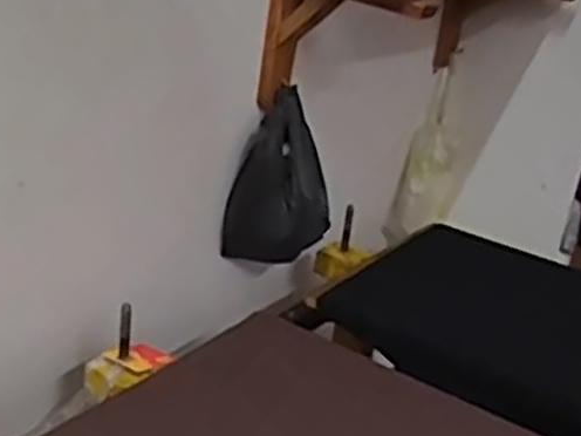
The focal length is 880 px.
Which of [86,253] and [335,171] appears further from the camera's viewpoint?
[335,171]

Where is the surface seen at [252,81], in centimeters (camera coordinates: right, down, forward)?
(-5.1, -18.5, 118.1)

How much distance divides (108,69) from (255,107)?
0.815 ft

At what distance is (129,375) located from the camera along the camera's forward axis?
38.17 inches

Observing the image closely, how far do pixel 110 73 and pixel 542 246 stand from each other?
0.977 meters

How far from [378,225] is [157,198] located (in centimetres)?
69.8

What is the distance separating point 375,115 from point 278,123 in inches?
20.24

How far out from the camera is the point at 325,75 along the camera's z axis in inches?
63.49

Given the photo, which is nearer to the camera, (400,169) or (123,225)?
(123,225)

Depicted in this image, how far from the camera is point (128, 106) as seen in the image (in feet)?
3.490

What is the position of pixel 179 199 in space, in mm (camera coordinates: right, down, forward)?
(-150, -24, 1180)

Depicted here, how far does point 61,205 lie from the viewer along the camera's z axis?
1073mm

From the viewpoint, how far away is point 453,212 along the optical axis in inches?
65.05

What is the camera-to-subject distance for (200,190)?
119.3 centimetres

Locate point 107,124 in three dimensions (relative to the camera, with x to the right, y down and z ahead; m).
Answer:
(-0.223, -0.113, 1.057)

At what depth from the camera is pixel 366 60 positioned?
5.277ft

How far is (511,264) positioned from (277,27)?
52.2cm

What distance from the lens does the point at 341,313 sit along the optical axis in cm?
121.5

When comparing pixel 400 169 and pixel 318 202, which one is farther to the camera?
pixel 400 169

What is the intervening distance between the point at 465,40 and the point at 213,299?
26.14 inches

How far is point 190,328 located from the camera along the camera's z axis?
4.129 ft
